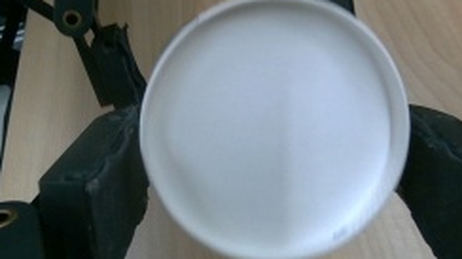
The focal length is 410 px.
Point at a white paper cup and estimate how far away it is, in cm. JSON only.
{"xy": [275, 108], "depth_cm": 8.4}
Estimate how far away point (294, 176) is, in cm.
8.3
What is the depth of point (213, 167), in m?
0.083
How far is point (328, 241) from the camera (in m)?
0.082
